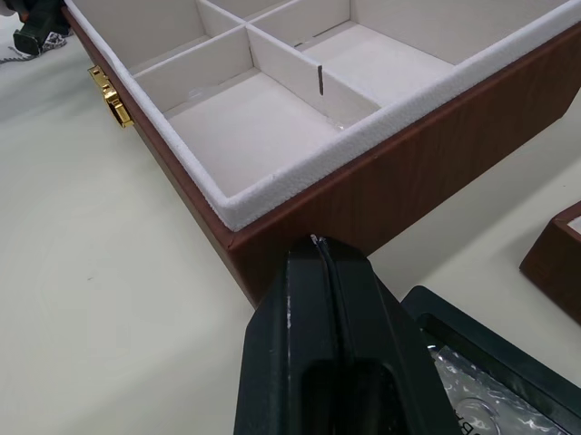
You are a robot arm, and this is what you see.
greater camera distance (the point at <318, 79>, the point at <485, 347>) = The point at <318, 79>
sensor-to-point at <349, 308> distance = 2.5in
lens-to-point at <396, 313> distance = 2.7in
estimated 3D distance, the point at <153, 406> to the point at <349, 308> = 3.3in
